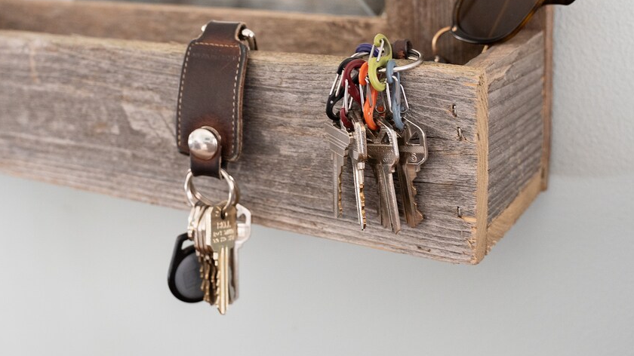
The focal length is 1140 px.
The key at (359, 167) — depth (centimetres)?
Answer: 59.0
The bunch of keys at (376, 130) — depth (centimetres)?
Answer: 58.9
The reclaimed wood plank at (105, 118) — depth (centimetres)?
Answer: 69.9
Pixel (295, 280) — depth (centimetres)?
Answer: 82.8
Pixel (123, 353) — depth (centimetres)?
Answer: 94.3
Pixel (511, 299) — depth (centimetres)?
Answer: 74.0
